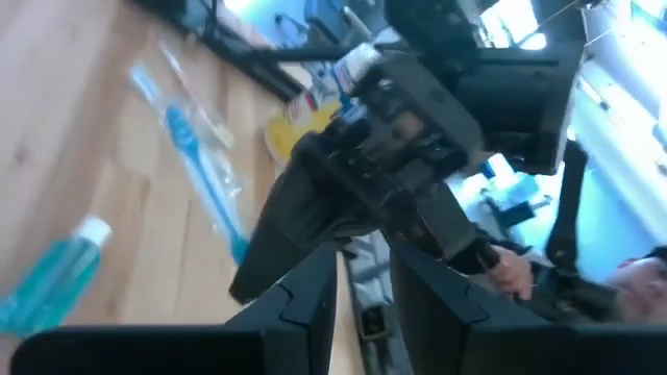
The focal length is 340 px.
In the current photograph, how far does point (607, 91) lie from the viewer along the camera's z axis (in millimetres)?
3704

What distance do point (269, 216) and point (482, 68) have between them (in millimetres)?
161

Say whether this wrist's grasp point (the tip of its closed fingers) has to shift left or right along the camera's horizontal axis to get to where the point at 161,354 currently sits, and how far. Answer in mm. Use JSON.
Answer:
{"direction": "left", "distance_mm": 28}

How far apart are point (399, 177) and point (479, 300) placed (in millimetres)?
103

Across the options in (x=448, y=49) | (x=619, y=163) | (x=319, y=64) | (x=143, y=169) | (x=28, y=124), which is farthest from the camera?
(x=619, y=163)

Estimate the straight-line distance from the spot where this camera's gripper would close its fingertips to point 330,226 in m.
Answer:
0.07

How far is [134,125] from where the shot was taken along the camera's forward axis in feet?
1.23

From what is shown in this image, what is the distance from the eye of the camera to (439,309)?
0.227 feet

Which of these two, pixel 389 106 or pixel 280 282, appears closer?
pixel 280 282

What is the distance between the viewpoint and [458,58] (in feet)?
0.70

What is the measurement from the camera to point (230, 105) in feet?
1.74

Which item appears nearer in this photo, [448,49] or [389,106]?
[389,106]

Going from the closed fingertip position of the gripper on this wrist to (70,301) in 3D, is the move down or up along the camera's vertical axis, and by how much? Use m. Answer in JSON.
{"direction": "down", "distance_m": 0.061}

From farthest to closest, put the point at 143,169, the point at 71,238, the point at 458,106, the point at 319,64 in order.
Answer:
the point at 319,64
the point at 143,169
the point at 71,238
the point at 458,106

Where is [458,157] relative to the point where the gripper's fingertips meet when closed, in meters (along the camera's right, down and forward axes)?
(0.040, -0.033, 0.029)

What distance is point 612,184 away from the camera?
3.51 meters

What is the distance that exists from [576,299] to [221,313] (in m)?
0.52

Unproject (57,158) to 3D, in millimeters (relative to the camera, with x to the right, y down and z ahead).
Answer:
(-245, -28, 294)

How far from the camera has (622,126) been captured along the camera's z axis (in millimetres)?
3570

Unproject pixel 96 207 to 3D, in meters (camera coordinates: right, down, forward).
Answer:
(-0.214, 0.015, 0.299)

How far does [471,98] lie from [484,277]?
0.37 meters

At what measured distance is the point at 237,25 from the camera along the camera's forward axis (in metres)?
0.64

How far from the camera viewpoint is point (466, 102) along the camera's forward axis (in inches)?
8.13

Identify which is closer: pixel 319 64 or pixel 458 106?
pixel 458 106

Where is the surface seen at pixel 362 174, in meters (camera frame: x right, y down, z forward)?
(0.013, -0.008, 0.170)

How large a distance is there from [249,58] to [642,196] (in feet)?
13.94

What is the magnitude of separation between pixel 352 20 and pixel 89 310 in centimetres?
233.8
